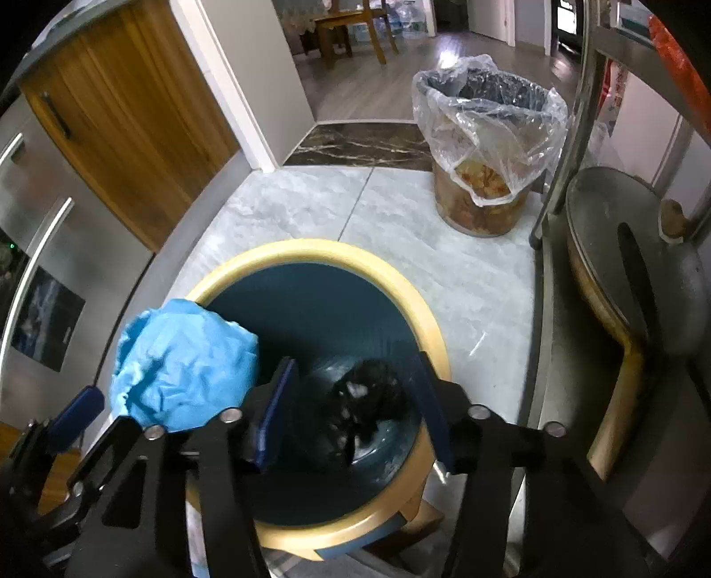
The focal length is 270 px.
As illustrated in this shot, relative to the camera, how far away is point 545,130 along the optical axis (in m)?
0.259

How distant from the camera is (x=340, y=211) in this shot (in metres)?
0.636

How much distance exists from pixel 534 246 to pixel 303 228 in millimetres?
525

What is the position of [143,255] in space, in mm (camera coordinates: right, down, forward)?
(-539, -96, 537)

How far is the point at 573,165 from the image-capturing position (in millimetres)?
287

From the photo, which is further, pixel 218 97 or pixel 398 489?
pixel 218 97

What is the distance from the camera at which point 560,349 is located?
0.931ft

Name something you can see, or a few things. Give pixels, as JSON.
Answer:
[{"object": "black bag", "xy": [367, 396]}]

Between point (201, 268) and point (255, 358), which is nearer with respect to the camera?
point (255, 358)

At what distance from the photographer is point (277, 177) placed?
0.775 meters

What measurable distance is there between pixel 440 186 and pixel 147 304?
764mm

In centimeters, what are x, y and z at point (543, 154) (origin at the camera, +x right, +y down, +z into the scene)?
(26.9, -19.8, 28.8)

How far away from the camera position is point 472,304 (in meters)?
0.462

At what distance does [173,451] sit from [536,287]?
22.14 inches

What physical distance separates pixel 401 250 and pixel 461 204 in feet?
0.509

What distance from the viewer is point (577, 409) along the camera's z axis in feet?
0.787

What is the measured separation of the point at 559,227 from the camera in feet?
1.195

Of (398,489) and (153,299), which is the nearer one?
(398,489)
